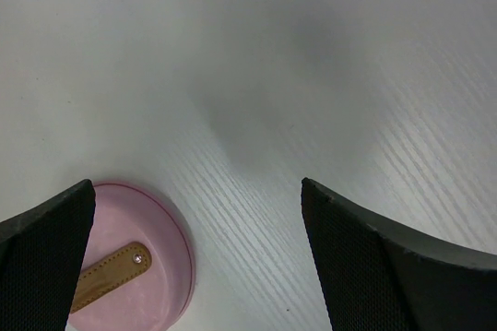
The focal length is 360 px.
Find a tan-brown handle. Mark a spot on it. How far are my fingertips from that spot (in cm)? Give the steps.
Where the fingertips would meet: pixel (195, 187), depth ~ 14.9 cm
Tan-brown handle: pixel (111, 273), depth ~ 21.8 cm
Ahead = object depth - fingertip depth = 21.8 - 14.9 = 6.9 cm
Right of the fingertips ~ -5.2 cm
Down from the fingertips ~ 6.2 cm
Distance = sqrt(ahead**2 + right**2 + down**2) = sqrt(6.9**2 + (-5.2)**2 + 6.2**2) = 10.6 cm
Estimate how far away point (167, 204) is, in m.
0.229
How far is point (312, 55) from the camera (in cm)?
18.9
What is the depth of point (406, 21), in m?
0.172
